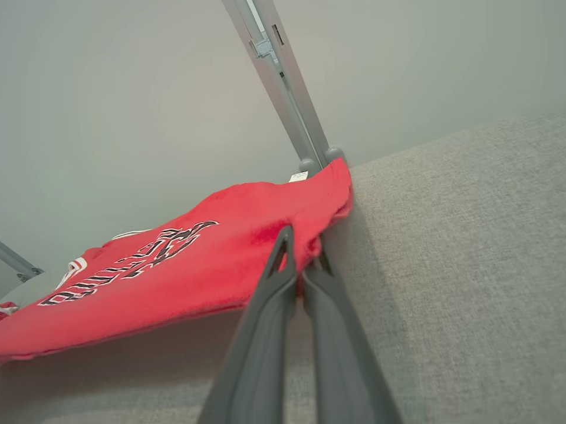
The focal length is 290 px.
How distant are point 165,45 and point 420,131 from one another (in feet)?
1.489

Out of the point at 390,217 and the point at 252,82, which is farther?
the point at 252,82

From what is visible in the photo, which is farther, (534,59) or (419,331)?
(534,59)

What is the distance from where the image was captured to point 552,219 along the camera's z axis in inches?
6.55

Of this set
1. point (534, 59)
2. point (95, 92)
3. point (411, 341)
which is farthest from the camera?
point (95, 92)

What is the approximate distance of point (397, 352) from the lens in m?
0.149

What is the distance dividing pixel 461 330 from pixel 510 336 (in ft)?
0.068

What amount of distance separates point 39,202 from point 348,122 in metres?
0.746

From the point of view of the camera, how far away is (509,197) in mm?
191

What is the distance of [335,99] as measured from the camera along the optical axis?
0.500 metres

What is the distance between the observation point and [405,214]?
219 millimetres

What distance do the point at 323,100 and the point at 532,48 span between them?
311 mm

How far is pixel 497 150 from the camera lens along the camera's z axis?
234 mm

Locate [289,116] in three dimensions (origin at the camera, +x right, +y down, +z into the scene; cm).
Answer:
(1.4, -18.1, 55.0)

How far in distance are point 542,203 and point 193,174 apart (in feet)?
1.915

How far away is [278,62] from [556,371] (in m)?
0.510

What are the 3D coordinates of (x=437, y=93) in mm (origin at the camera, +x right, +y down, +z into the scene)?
(250, -192, 460)

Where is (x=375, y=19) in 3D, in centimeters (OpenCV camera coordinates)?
(13.6, -28.2, 41.5)

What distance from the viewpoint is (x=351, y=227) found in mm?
234

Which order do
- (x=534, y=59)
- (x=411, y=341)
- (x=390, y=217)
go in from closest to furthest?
1. (x=411, y=341)
2. (x=390, y=217)
3. (x=534, y=59)

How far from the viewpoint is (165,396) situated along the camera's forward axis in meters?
0.189

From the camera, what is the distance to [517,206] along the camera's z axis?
183 mm

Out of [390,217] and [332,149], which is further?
[332,149]
